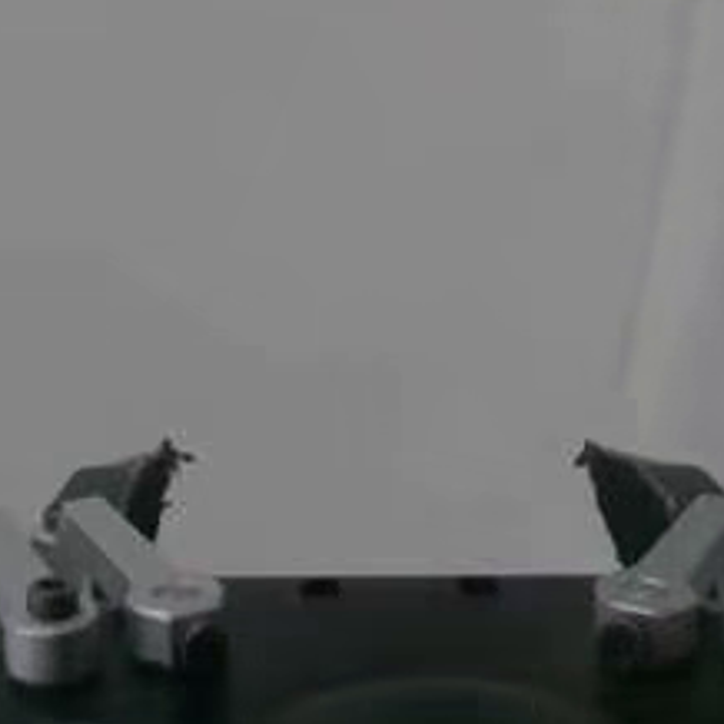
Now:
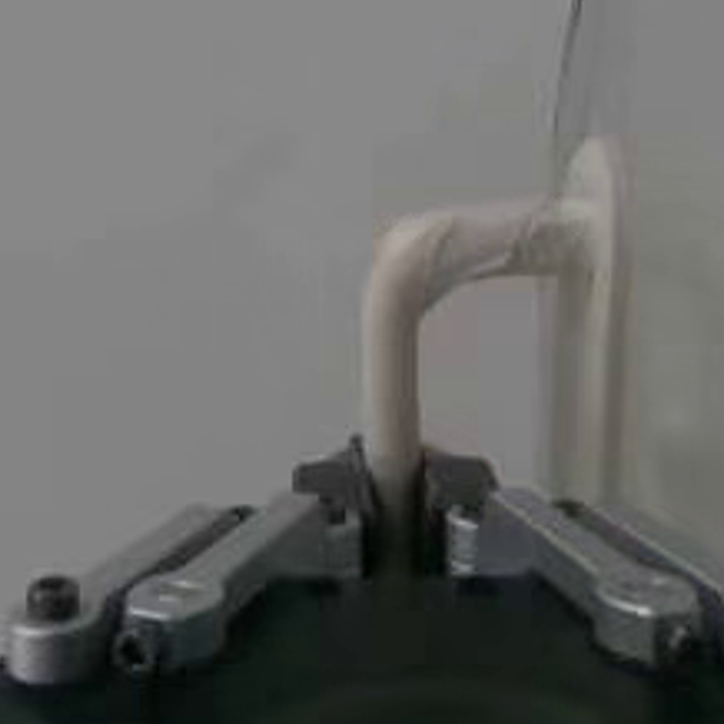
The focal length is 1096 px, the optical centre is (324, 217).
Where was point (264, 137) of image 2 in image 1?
[39, 350]
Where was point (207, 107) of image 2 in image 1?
out of view
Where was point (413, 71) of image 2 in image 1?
[168, 323]
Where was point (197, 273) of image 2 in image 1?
out of view
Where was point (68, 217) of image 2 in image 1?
out of view
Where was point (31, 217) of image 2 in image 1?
out of view
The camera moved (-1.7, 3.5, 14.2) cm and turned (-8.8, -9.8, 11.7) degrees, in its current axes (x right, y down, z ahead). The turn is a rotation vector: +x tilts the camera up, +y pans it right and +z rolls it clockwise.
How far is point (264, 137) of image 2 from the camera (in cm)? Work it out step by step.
Match in image 1: (39, 350)
Lens distortion: small
Without the rotation = (39, 350) rotated by (8.8, 9.8, -11.7) degrees = (248, 215)
Shift in y = 215 − 137 = 78 px
Pixels from centre = 215 − 217 = -2 px
Depth = (focal length × move down − pixels from centre × move ahead) ÷ shift = (1096 × 3.5 − (-2) × 14.2) ÷ 78 = (3836 − (-28.4)) ÷ 78 = 3864.4 ÷ 78 = 49.5 cm
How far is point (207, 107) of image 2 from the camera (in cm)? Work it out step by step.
Match in image 1: out of view, so can't triangulate
Depth ≈ 49.2 cm
